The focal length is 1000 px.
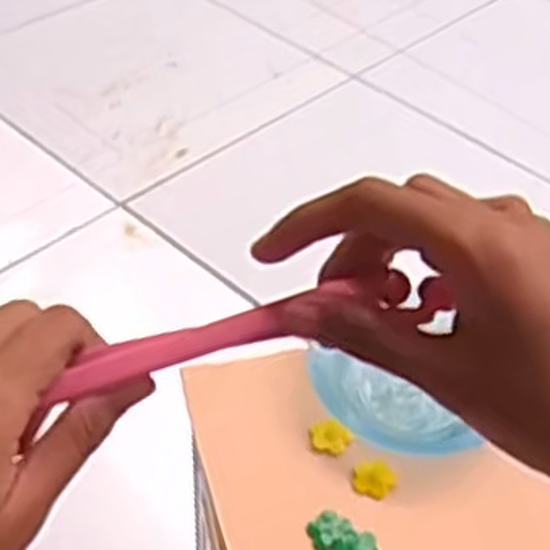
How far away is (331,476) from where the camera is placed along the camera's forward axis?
1.879ft

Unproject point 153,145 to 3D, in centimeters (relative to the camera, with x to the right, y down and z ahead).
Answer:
(-14.3, -15.2, 116.8)

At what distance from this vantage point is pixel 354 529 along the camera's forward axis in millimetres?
543

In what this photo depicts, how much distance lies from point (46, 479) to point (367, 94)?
1001mm

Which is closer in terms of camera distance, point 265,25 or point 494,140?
point 494,140

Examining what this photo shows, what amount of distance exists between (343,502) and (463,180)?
62.7 cm

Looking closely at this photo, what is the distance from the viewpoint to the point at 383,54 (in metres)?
1.266

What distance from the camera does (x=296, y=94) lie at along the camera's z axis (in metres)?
1.227

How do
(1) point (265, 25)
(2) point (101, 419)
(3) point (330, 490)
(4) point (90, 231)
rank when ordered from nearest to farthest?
1. (2) point (101, 419)
2. (3) point (330, 490)
3. (4) point (90, 231)
4. (1) point (265, 25)

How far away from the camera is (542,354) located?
26.2 cm

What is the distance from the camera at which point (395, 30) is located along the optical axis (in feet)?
4.212

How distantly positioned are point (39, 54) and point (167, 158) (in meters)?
0.252

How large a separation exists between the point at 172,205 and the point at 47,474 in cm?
81.3

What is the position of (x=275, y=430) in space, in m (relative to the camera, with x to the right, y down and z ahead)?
(0.000, 0.090, 0.591)

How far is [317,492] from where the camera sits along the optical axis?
565 millimetres

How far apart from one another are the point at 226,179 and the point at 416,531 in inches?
25.56

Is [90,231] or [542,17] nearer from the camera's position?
[90,231]

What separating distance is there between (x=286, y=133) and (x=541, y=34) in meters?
0.448

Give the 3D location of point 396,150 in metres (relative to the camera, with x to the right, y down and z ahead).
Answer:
(0.142, -0.146, 1.164)

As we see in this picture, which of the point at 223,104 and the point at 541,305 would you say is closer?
the point at 541,305

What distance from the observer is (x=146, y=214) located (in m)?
1.077

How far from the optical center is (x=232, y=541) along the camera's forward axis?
0.547m

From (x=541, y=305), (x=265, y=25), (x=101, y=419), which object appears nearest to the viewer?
(x=541, y=305)
